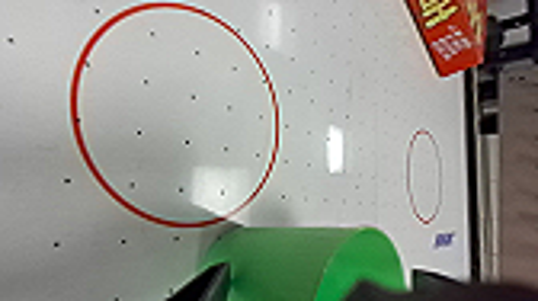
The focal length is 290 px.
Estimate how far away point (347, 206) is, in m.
0.26
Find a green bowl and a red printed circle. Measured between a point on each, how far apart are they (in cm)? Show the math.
Green bowl: at (305, 260), depth ≈ 12.5 cm
Red printed circle: at (171, 113), depth ≈ 15.1 cm
Difference in the image plane ≈ 9.5 cm
Depth difference = 15.1 - 12.5 = 2.6 cm
Total distance = √(difference in the image plane² + depth difference²) = √(9.5² + 2.6²) = 9.8 cm
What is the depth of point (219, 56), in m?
0.17
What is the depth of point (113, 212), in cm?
13.0
